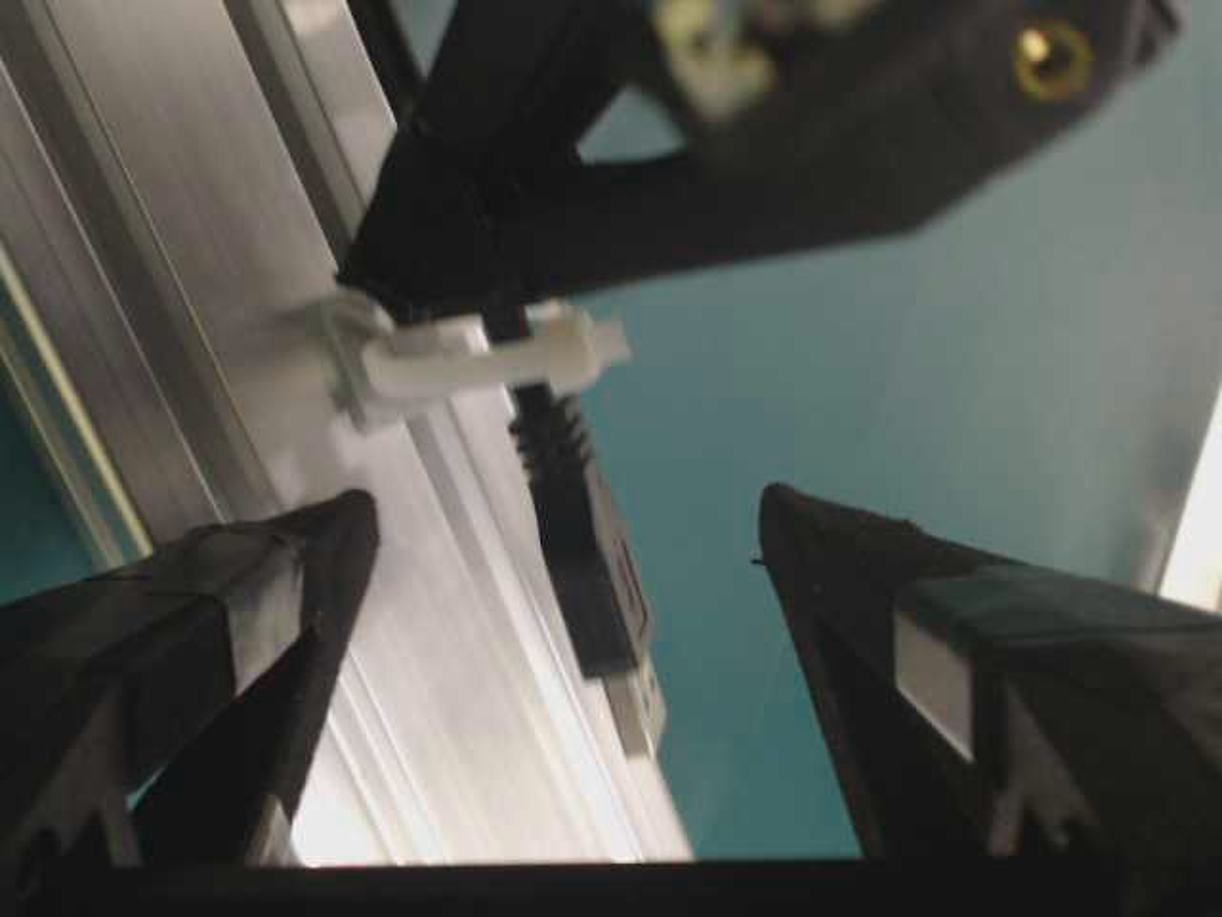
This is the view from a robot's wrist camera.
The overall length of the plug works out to 0.037 metres.
